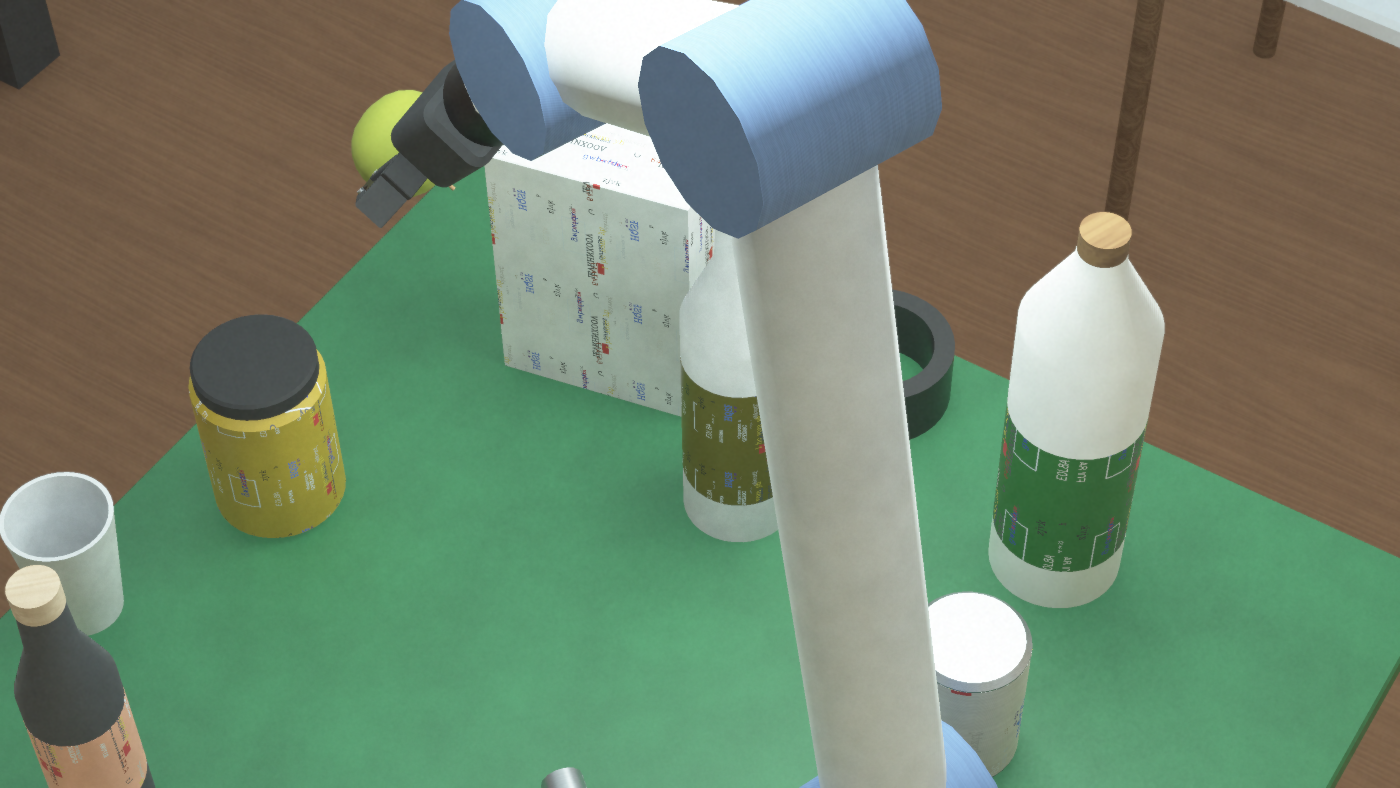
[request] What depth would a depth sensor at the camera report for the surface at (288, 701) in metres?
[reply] ~1.6 metres.
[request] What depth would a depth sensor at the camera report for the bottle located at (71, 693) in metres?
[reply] ~1.5 metres.
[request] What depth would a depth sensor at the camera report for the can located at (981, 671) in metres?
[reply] ~1.5 metres.
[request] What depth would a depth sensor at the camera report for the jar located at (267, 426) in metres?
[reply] ~1.6 metres.
